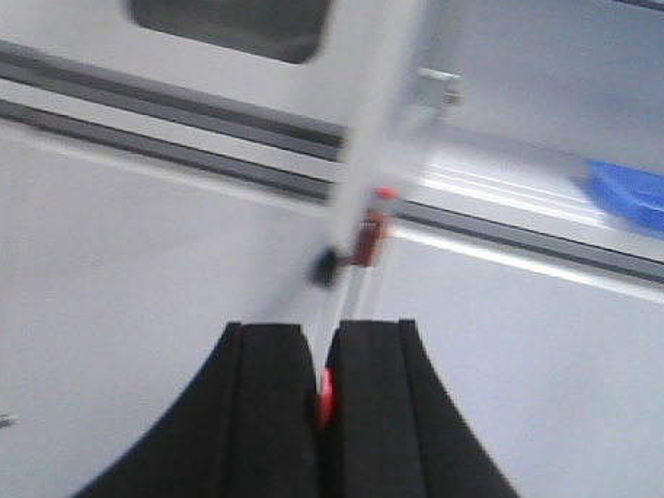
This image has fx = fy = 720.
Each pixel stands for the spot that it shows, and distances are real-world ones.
Q: How far do you reckon the spot at pixel column 223, row 363 is from the spot at pixel column 280, row 181?
A: Around 75.7 cm
Q: If I'm looking through this camera, how far away is the spot at pixel column 280, row 181?
A: Around 85.3 cm
Q: Range to the spot at pixel column 42, row 404?
A: Around 95.6 cm
Q: Is the spot at pixel column 223, row 363 or the spot at pixel column 489, row 125 the nearer one?
A: The spot at pixel column 223, row 363
